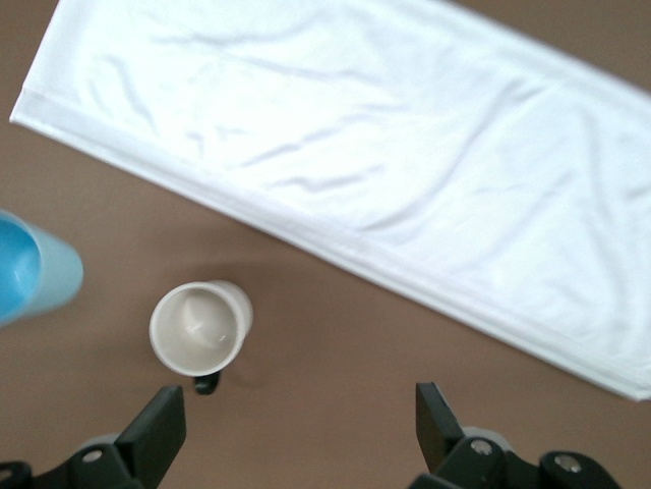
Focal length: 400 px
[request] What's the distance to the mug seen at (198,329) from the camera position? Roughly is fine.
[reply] Around 0.46 m.
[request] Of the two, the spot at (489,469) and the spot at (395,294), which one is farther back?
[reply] The spot at (395,294).
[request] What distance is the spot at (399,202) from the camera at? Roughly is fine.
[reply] Around 0.49 m.
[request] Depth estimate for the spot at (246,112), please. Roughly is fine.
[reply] Around 0.48 m.
